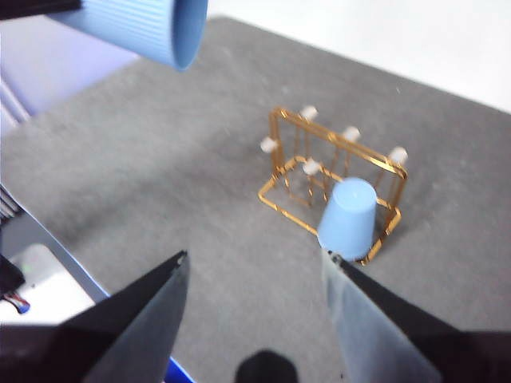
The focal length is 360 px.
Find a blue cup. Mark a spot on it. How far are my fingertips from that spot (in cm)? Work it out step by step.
Where the fingertips would meet: pixel (261, 259), depth ≈ 13.4 cm
Blue cup: pixel (346, 225), depth ≈ 48.0 cm
Ahead = object depth − fingertip depth = 48.0 − 13.4 = 34.6 cm
Right of the fingertips ≈ 11.4 cm
Down from the fingertips ≈ 2.1 cm
Distance = √(ahead² + right² + down²) = √(34.6² + 11.4² + 2.1²) = 36.5 cm
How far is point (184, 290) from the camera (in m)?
0.119
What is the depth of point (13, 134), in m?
0.823
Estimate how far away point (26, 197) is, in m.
0.704
